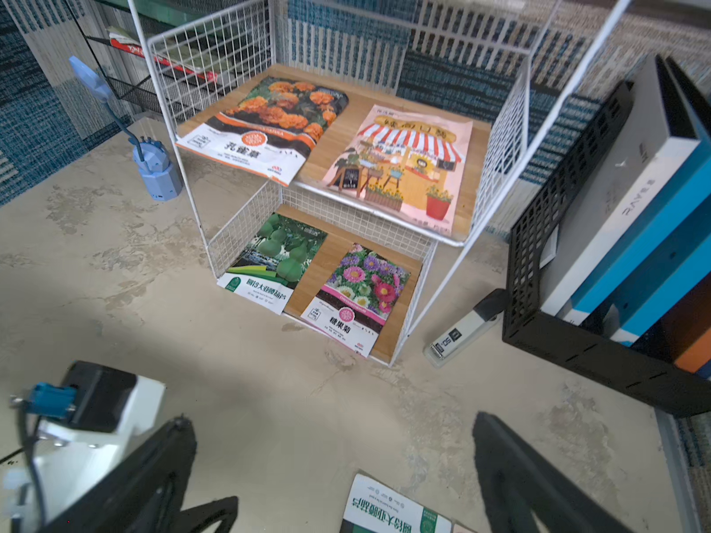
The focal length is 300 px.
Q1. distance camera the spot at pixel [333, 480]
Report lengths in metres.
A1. 0.354 metres

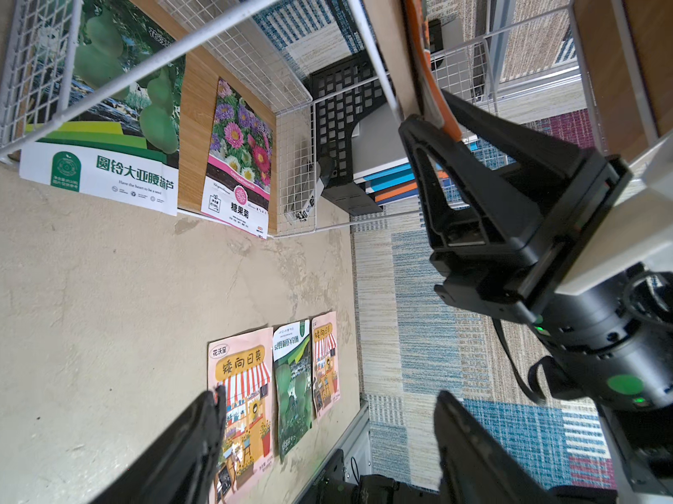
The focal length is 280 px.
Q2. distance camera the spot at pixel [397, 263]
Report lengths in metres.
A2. 0.799 metres

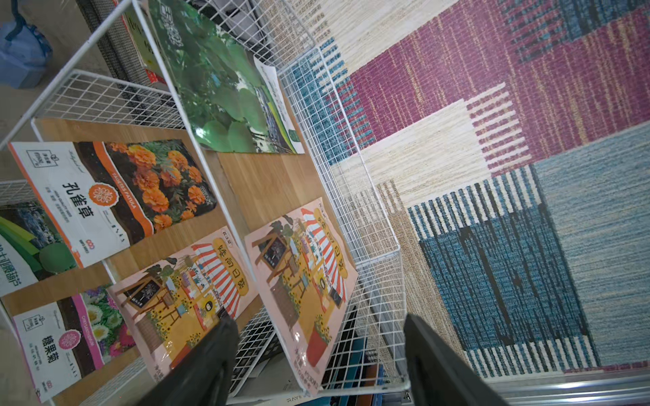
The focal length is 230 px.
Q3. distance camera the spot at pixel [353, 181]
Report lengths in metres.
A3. 0.499 metres

